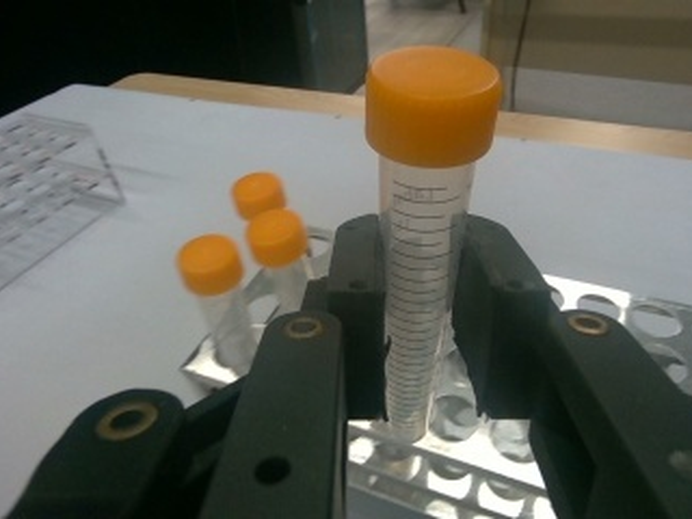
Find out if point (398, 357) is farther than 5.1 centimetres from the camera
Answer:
Yes.
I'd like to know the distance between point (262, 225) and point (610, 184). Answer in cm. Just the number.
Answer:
33.7
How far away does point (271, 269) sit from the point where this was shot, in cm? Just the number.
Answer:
17.4
